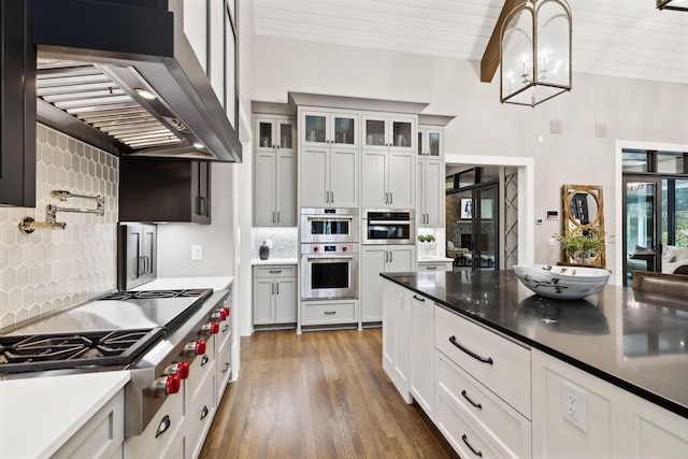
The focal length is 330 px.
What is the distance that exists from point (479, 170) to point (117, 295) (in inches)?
260

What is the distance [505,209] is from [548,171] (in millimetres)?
914

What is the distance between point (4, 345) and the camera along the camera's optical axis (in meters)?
1.07

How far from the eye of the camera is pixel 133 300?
1.81 metres

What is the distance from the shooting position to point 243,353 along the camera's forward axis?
3.42 m

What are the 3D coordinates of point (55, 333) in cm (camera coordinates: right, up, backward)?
(-104, -38, -120)

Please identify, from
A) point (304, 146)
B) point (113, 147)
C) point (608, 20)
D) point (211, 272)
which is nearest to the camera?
point (113, 147)

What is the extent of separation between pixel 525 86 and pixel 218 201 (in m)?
2.51

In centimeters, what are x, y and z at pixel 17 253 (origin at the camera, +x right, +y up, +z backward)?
(-129, -9, -131)

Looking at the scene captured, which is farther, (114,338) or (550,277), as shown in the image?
(550,277)

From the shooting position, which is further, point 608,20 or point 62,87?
point 608,20

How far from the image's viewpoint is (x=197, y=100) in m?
1.13

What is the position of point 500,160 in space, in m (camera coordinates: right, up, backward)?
(2.51, 1.11, -5.34)

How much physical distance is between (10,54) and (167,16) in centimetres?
34

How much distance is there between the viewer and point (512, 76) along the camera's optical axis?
2.64m

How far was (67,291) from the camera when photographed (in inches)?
64.1

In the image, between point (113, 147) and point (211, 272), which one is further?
point (211, 272)

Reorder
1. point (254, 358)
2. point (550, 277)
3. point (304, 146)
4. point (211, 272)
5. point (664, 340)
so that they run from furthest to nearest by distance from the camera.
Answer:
point (304, 146) → point (254, 358) → point (211, 272) → point (550, 277) → point (664, 340)

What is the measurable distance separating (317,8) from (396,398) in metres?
4.70

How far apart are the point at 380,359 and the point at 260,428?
142 centimetres

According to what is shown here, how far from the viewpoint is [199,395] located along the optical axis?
1.68 metres

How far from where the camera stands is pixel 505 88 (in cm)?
271

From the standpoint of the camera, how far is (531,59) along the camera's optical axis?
2477 millimetres
